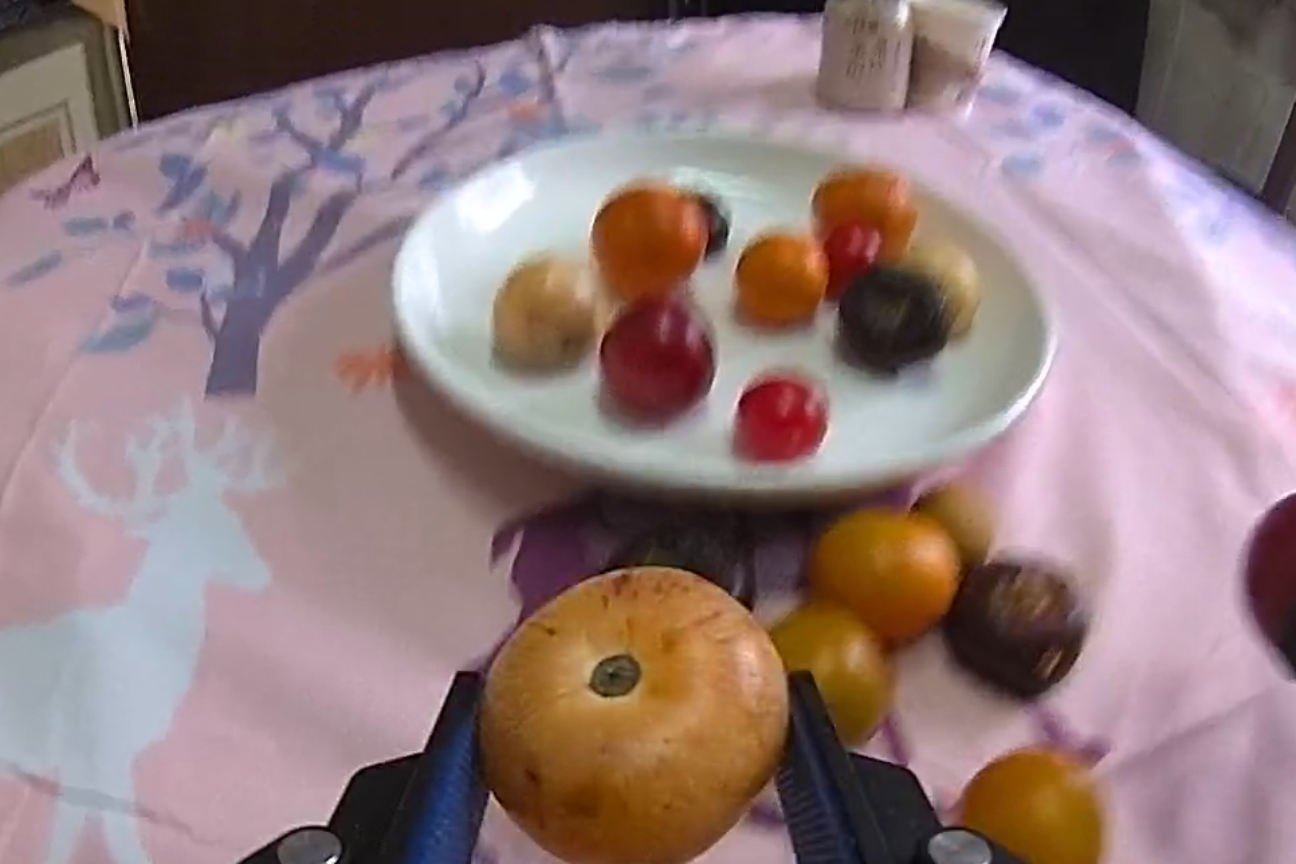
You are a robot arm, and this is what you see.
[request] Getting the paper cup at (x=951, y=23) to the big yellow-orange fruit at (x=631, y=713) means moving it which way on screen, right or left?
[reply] left
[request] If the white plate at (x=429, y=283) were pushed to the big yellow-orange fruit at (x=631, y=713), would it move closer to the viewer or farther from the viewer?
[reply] closer
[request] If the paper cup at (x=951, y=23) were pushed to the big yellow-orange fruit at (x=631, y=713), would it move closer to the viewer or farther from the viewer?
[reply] closer
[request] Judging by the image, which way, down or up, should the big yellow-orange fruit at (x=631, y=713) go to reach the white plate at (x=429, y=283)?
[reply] up
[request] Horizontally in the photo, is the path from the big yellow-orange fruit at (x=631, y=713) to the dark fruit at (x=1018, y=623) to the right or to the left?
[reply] right
